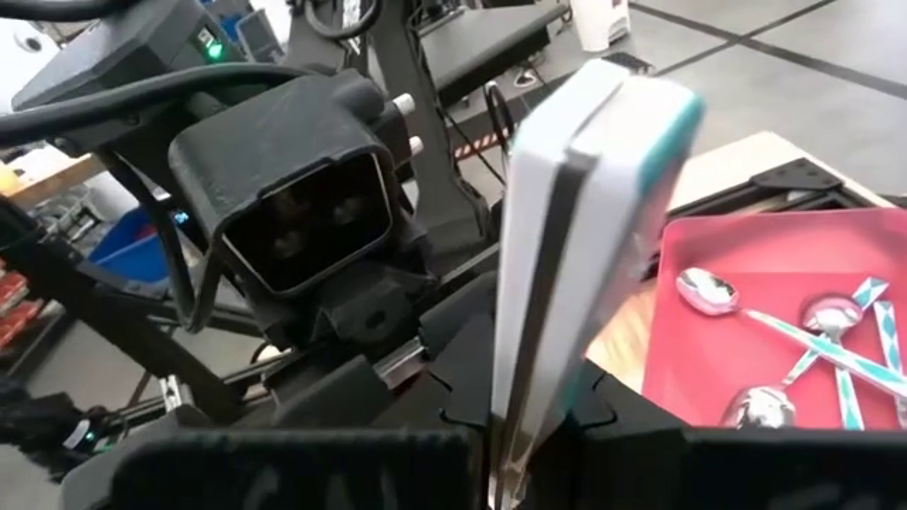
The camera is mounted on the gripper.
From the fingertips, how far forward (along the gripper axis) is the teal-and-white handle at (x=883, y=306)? roughly 23.7 centimetres
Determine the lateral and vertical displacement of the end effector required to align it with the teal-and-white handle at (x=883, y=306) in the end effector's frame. right: 33.4 centimetres, down: 11.1 centimetres
